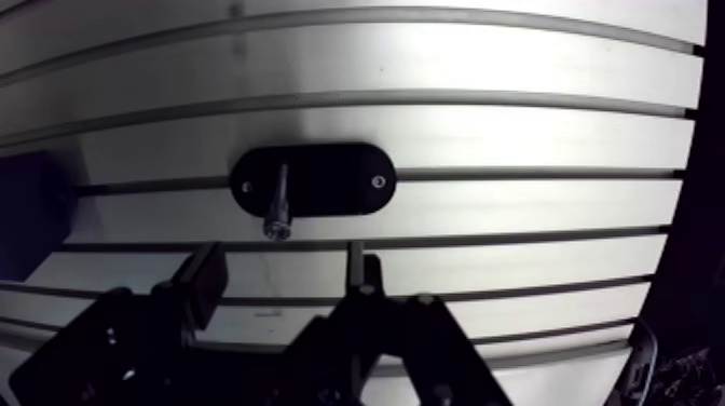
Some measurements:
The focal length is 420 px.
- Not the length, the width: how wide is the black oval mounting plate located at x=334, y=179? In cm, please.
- 4.4 centimeters
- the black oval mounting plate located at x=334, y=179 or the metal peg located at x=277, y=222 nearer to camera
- the metal peg
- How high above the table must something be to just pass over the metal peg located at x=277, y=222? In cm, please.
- 5.6 centimeters
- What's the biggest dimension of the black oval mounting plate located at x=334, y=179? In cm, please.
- 10.4 centimeters
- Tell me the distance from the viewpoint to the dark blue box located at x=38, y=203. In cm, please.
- 23.9 centimeters
